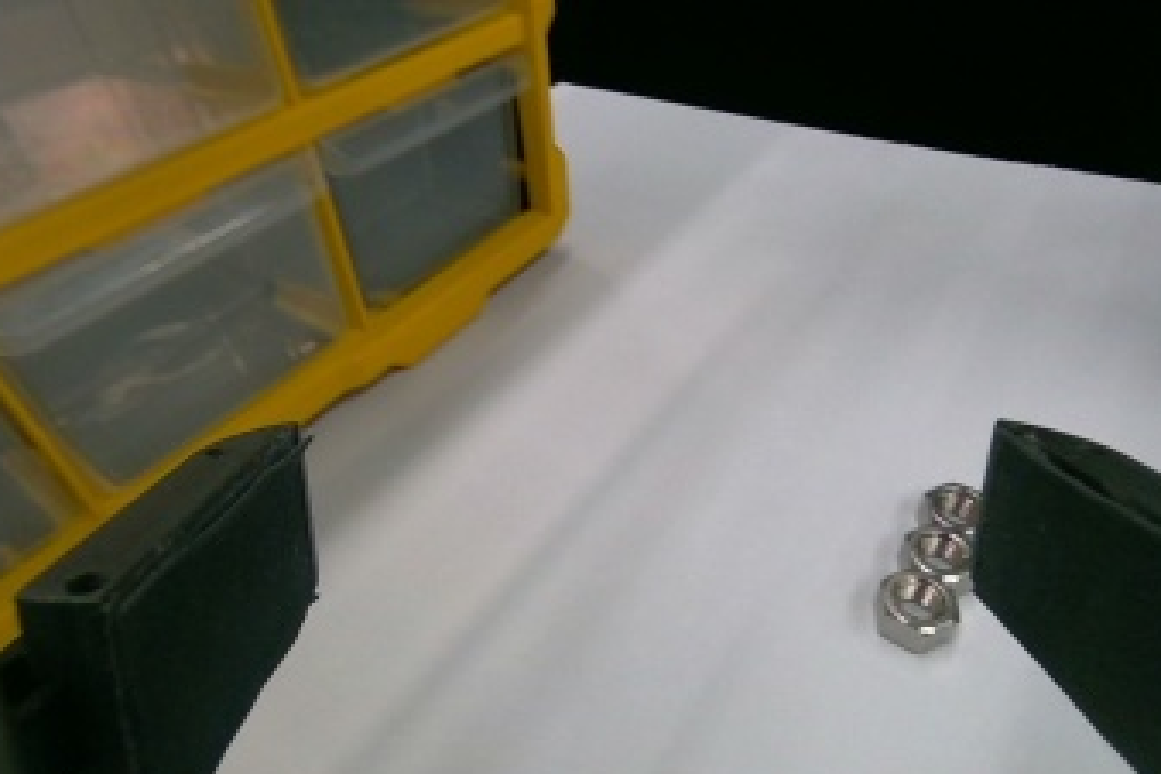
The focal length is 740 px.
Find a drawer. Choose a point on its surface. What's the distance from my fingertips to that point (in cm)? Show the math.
Where the fingertips would meet: pixel (634, 453), depth ~ 11.2 cm
Drawer: pixel (145, 333), depth ~ 23.8 cm
Ahead = object depth - fingertip depth = 23.8 - 11.2 = 12.6 cm
Right of the fingertips ~ -14.6 cm
Down from the fingertips ~ -3.1 cm
Distance = sqrt(ahead**2 + right**2 + down**2) = sqrt(12.6**2 + (-14.6)**2 + (-3.1)**2) = 19.5 cm
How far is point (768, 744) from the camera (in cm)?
19.7
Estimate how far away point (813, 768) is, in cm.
19.1
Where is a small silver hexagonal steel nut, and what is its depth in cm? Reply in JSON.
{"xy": [950, 508], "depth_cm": 24.6}
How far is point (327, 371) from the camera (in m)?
0.295
